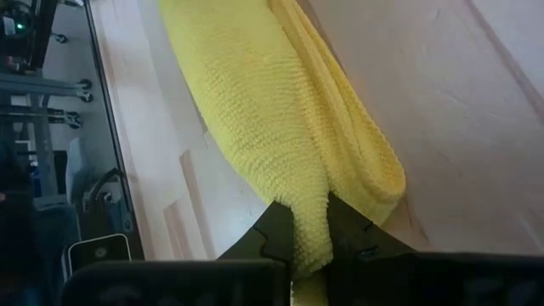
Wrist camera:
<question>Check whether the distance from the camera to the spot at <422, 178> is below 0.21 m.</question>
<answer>yes</answer>
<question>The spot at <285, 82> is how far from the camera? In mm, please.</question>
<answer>113 mm or so.</answer>
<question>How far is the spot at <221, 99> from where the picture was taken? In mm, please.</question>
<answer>113 mm, roughly.</answer>
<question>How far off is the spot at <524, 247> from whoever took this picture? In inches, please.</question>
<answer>Maybe 3.1 in.</answer>
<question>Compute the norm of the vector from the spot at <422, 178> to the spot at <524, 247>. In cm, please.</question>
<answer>Roughly 3.2 cm in a straight line.</answer>
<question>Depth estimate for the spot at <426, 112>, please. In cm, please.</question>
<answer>I'd say 9.3 cm.</answer>
